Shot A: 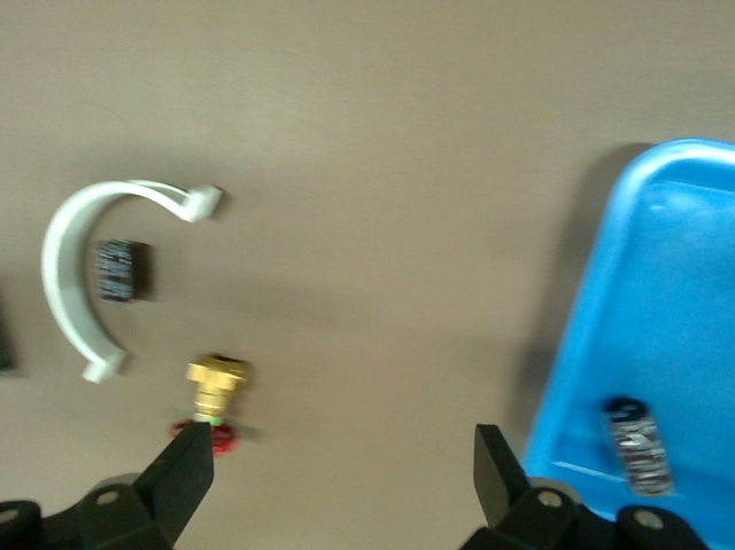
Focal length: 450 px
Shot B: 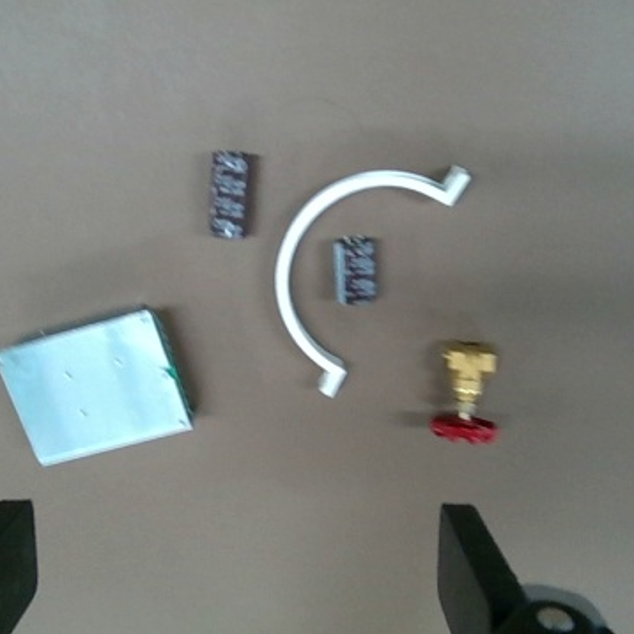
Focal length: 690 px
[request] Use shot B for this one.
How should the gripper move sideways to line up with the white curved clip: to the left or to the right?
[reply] right
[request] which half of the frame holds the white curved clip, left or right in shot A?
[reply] left
